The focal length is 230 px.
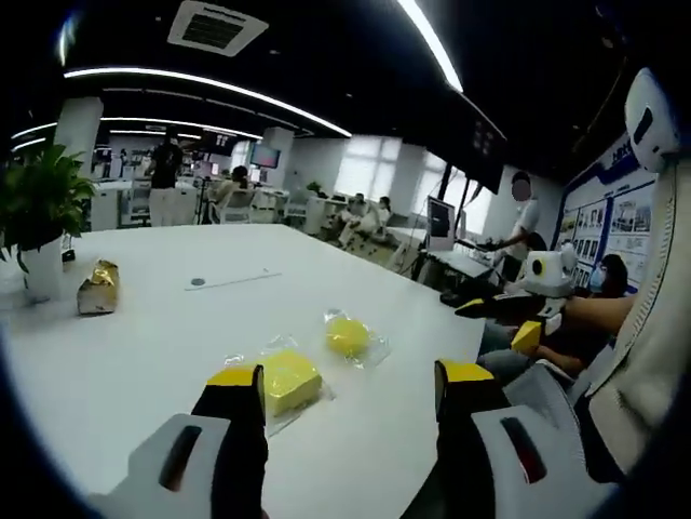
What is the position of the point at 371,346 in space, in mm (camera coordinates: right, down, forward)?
(44, 172, 429)

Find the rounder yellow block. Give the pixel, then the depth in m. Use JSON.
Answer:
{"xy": [348, 335], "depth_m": 0.388}

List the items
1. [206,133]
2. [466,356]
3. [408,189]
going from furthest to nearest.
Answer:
[408,189] > [206,133] > [466,356]

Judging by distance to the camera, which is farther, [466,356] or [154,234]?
[154,234]

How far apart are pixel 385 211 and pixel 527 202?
2793mm

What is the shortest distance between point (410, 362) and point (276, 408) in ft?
0.895

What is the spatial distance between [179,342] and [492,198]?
16.624ft

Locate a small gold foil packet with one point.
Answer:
[99,288]

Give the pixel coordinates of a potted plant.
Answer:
[41,211]

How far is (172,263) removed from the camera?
1.705 feet

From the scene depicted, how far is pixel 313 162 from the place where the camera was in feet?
20.696

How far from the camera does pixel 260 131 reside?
5.789 m

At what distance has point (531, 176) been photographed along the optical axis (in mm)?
3363

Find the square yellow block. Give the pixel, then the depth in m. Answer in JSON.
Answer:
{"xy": [286, 380], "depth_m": 0.254}

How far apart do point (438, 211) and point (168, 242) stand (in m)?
1.144

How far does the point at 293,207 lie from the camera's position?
13.298 ft

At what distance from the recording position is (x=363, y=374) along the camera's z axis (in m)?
0.350

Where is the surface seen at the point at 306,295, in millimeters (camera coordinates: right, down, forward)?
(-112, 93, 575)

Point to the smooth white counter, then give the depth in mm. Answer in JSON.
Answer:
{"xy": [162, 335], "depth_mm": 279}

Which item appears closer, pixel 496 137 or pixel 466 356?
pixel 466 356

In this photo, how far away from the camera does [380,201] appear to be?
428.5cm

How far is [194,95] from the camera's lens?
3169 millimetres
